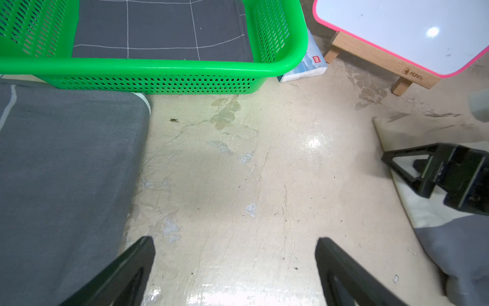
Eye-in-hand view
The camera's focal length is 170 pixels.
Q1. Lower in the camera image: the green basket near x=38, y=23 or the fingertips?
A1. In the camera image, the fingertips appear lower than the green basket near x=38, y=23.

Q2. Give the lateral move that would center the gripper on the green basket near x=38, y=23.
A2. The lateral shift required before the jaws line up with the green basket near x=38, y=23 is 26.7 cm to the left.

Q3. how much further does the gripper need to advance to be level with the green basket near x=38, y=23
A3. Measured along the approach axis, the fingertips are short of the green basket near x=38, y=23 by 21.2 cm.

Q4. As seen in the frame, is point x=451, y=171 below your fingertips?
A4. No.

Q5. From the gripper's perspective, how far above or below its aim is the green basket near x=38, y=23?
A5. The TCP, moving up or down in the tool frame to center on the green basket near x=38, y=23, needs to go 12.5 cm up.

